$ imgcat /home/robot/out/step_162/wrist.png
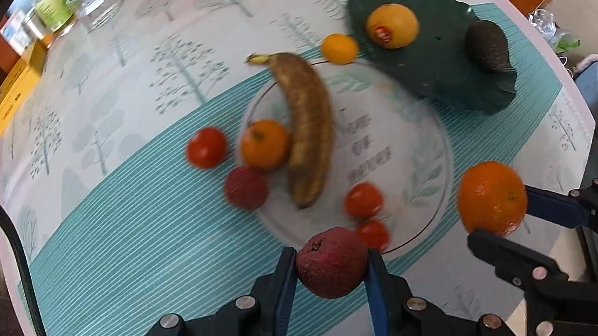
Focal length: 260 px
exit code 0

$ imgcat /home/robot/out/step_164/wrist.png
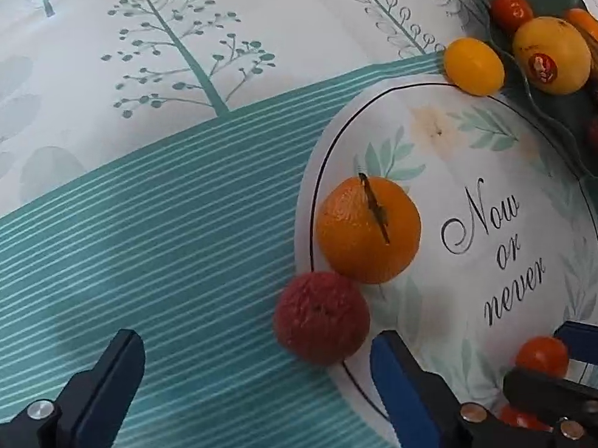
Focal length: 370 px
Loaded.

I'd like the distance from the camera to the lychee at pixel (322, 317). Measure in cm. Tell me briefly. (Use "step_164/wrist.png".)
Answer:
About 11.8cm.
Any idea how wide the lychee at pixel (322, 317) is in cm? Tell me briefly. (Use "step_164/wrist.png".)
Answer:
It measures about 3.3cm.
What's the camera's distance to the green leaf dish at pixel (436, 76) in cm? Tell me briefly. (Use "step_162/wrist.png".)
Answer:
It's about 24.9cm away.
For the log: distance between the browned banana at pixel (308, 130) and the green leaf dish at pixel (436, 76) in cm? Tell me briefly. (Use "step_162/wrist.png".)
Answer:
Roughly 17.2cm in a straight line.
